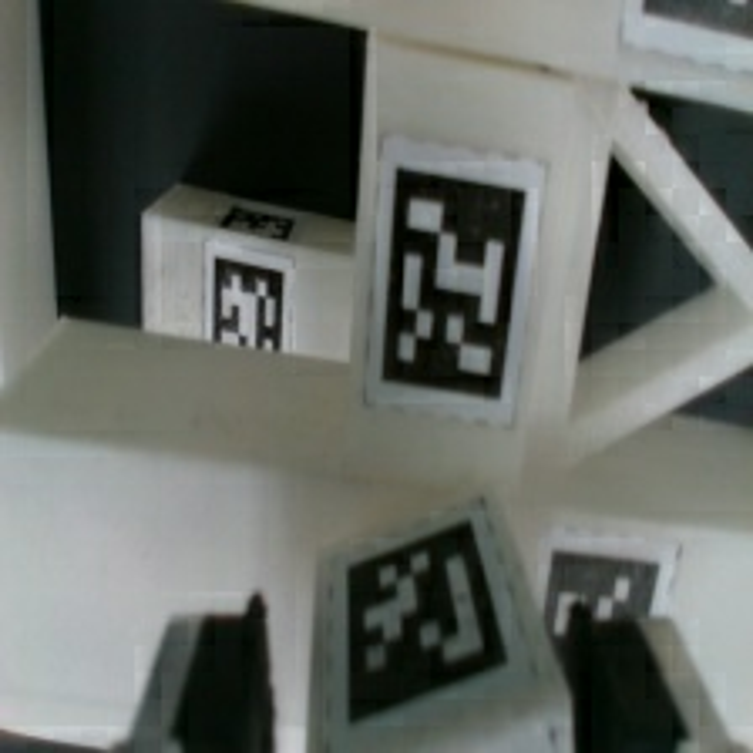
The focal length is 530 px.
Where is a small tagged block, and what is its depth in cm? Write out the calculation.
Location: (428, 640)
Edge pixels: (317, 625), (539, 625)
Span in pixels = 539 - 317 = 222 px
True span: about 3.1 cm
Depth = focal length * true span / span in pixels = 530 * 3.1 / 222 = 7.4 cm
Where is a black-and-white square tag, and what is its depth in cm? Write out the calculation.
Location: (455, 230)
Edge pixels: (379, 272), (526, 289)
Span in pixels = sqrt((526 - 379)^2 + (289 - 272)^2) = 148 px
True span: about 2.4 cm
Depth = focal length * true span / span in pixels = 530 * 2.4 / 148 = 8.6 cm
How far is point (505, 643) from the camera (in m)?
0.069
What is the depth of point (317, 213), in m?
0.182
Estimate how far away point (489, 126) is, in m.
0.080
